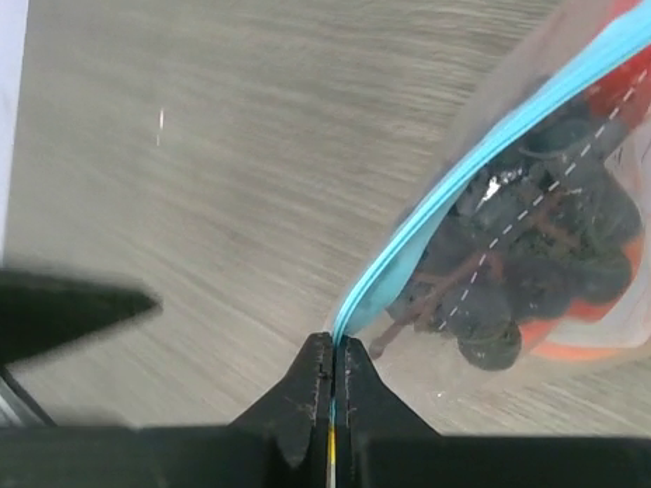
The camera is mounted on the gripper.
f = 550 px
The depth of the point at column 187, row 72 is 0.416 metres.
Relative to the camera, the point at column 135, row 302 sits at a depth of 0.157 metres.
Between the point at column 596, row 354 and the point at column 232, row 337, the distance is 0.245 metres.
The z-distance from the camera to the point at column 306, row 299 is 0.352 metres.
The camera sees the point at column 299, row 427 at a depth of 0.080 metres.
